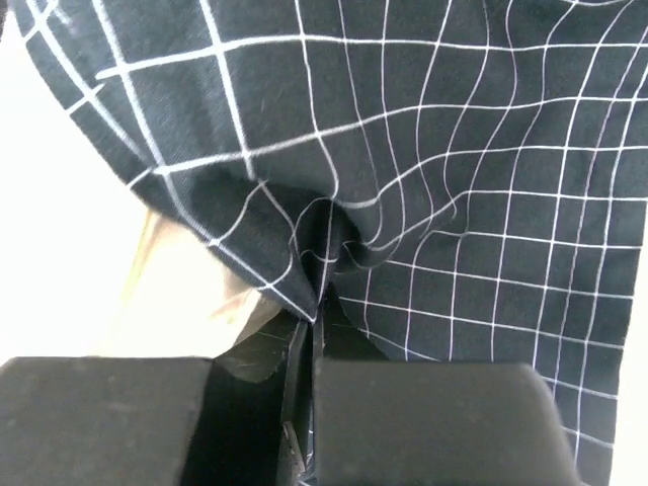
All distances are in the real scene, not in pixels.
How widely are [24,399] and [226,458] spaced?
0.019m

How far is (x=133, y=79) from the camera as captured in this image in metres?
0.077

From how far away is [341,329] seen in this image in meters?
0.097

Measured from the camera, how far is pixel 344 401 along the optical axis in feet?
0.106

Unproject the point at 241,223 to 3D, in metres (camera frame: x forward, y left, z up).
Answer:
(0.096, 0.023, 0.005)

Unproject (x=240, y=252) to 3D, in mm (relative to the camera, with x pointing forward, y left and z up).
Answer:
(98, 23, -3)

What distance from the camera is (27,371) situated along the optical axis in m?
0.034

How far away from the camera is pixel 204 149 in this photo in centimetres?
8.4

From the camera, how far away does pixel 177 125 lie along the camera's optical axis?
0.267 feet

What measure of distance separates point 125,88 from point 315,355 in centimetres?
6.6

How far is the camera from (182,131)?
82 mm

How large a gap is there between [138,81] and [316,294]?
7.5cm

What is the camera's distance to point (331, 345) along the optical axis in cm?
8.7

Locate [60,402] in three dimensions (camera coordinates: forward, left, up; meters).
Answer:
(0.032, 0.022, -0.013)

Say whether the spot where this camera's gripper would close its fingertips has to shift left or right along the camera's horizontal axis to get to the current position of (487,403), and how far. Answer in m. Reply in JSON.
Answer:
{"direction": "right", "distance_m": 0.018}

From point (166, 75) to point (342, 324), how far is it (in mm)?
69

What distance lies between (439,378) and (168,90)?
74 millimetres

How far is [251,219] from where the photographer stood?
0.098 metres

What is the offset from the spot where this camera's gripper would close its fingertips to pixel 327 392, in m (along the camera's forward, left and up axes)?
(-0.116, -0.005, 0.007)

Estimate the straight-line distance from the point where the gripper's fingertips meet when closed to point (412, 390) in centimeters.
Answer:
11.7

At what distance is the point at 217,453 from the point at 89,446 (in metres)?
0.012
